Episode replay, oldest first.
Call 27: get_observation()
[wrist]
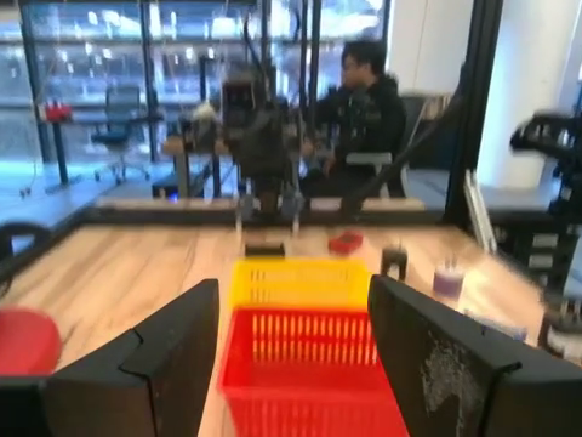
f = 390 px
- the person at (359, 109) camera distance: 1.97 m.
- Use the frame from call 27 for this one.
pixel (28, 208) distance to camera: 3.44 m.
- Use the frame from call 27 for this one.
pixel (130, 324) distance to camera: 0.43 m.
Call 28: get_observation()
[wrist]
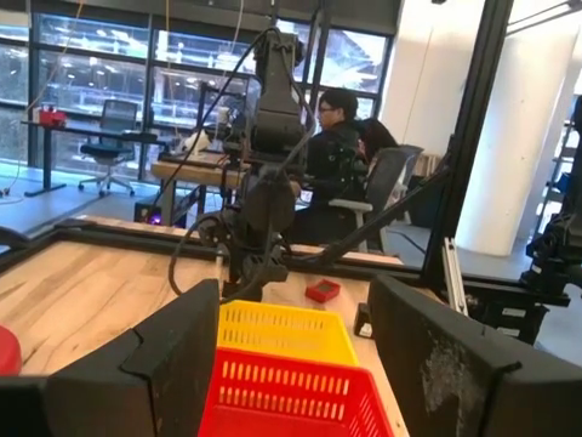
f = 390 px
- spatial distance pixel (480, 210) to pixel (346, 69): 1.95 m.
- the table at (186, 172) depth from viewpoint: 2.00 m.
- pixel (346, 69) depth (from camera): 4.00 m.
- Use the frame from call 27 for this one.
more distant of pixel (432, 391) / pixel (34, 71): Pixel (34, 71).
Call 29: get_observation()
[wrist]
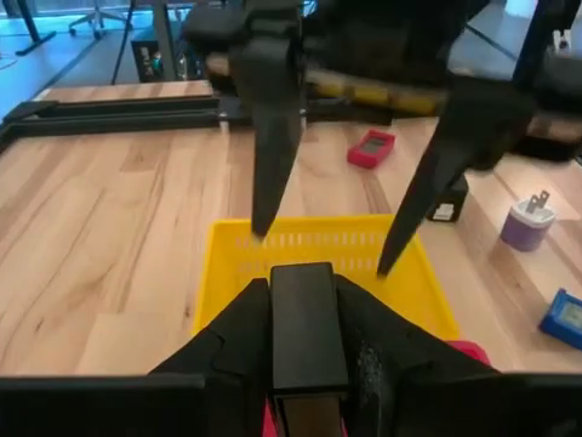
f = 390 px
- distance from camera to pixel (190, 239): 0.37 m.
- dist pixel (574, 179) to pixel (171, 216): 0.43 m.
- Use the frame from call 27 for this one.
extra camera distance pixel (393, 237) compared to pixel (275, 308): 0.36 m.
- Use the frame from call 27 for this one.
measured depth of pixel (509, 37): 3.64 m.
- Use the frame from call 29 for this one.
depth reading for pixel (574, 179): 0.44 m.
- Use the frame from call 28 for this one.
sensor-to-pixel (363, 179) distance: 2.03 m.
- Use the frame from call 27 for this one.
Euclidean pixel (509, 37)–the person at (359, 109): 2.57 m.
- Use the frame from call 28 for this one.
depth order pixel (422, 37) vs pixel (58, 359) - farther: Pixel (422, 37).
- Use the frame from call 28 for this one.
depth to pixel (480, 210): 4.04 m.
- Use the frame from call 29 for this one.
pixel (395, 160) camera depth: 0.48 m.
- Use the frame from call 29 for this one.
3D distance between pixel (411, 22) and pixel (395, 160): 0.32 m.
